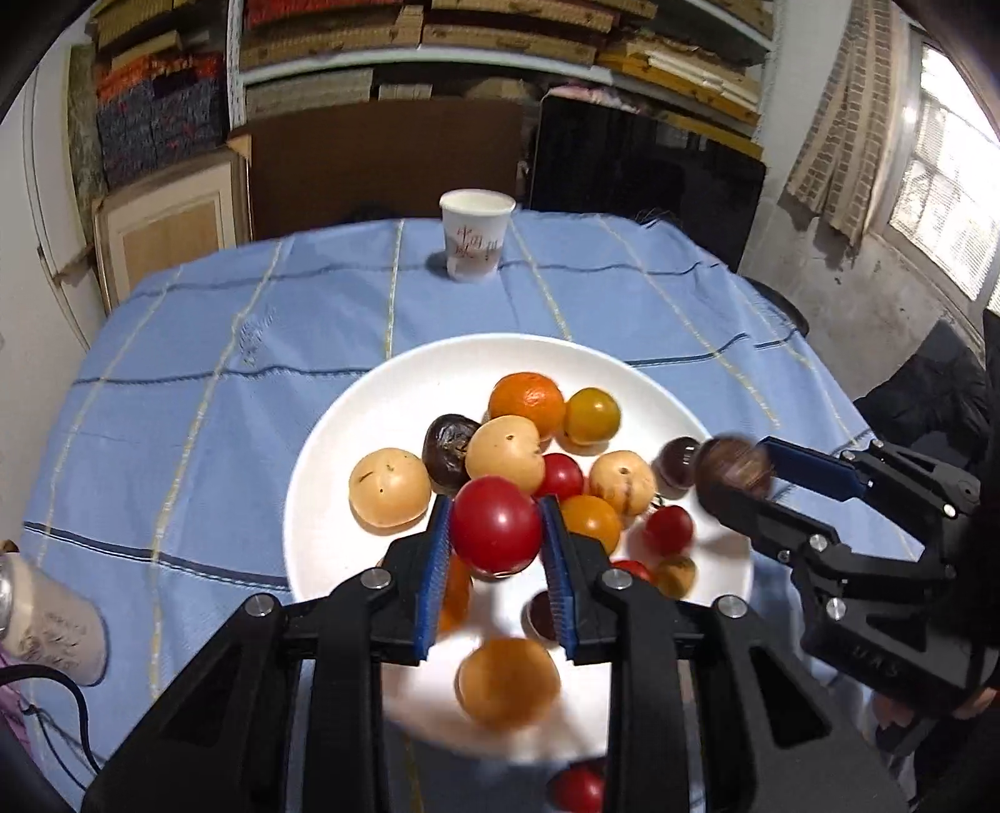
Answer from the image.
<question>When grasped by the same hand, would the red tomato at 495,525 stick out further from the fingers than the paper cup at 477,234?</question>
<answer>no</answer>
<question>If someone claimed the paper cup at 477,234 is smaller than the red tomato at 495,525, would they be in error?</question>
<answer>yes</answer>
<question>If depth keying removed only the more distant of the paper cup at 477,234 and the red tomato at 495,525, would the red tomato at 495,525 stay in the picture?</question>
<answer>yes</answer>
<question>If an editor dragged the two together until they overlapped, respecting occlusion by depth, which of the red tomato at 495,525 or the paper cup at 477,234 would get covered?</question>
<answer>the paper cup</answer>
